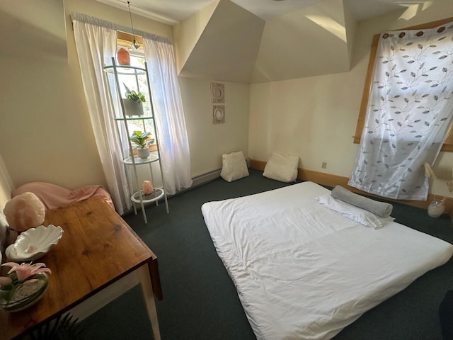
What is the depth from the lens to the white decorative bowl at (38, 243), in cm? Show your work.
Opposite edges: (6, 257), (63, 229)
Actual size across the line of sight ≈ 28.6 cm
Size in pixels = √((63 − 6)² + (257 − 229)²) = 64 px
Focal length ≈ 180 px
Depth = focal length × actual size ÷ size in pixels = 180 × 28.6 ÷ 64 = 80.4 cm
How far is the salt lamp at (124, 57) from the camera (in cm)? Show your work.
Opposite edges: (123, 47), (123, 65)
Actual size across the line of sight ≈ 17.4 cm
Size in pixels = 65 − 47 = 18 px
Depth = focal length × actual size ÷ size in pixels = 180 × 17.4 ÷ 18 = 174.0 cm
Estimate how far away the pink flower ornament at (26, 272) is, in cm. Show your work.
Opposite edges: (8, 271), (51, 272)
Actual size across the line of sight ≈ 14.7 cm
Size in pixels = √((51 − 8)² + (272 − 271)²) = 43 px
Depth = focal length × actual size ÷ size in pixels = 180 × 14.7 ÷ 43 = 61.5 cm
